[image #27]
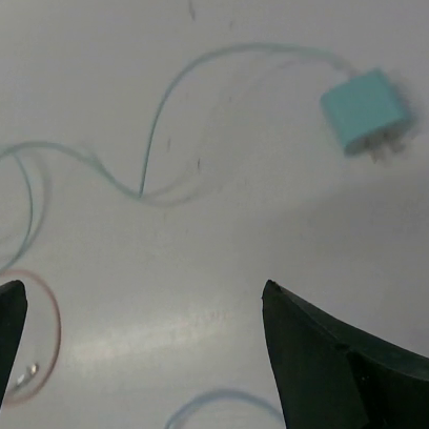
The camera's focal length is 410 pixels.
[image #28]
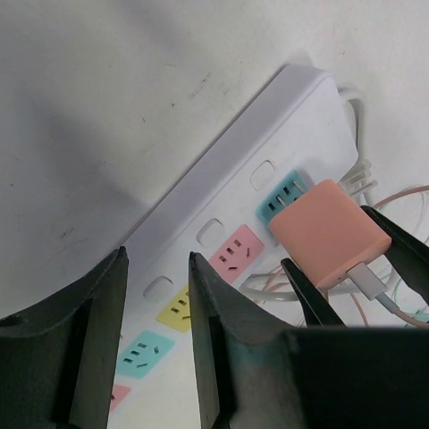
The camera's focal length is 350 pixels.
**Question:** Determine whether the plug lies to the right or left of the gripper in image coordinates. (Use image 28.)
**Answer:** right

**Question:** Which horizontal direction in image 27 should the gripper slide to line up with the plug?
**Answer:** right

